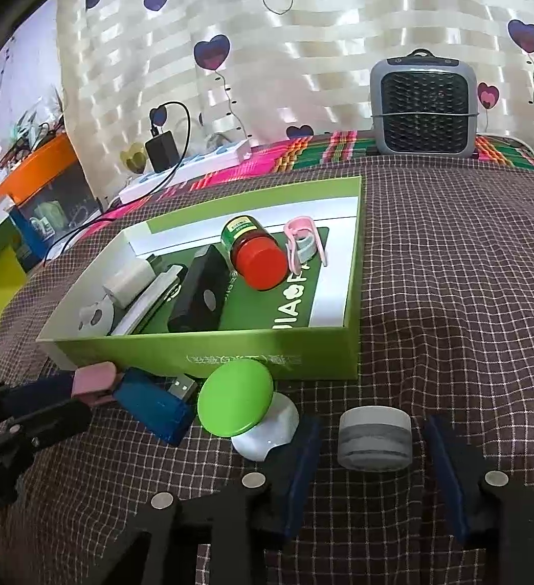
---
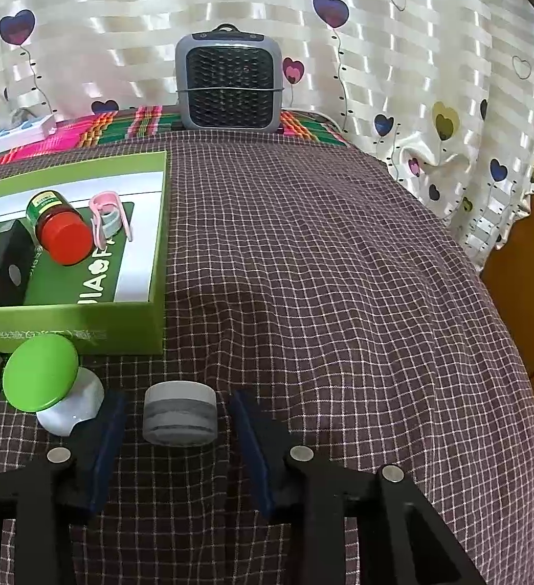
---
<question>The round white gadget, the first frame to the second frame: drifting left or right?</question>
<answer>Left</answer>
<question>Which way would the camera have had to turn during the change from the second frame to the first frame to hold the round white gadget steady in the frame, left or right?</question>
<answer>Right</answer>
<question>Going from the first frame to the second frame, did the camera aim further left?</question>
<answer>No</answer>
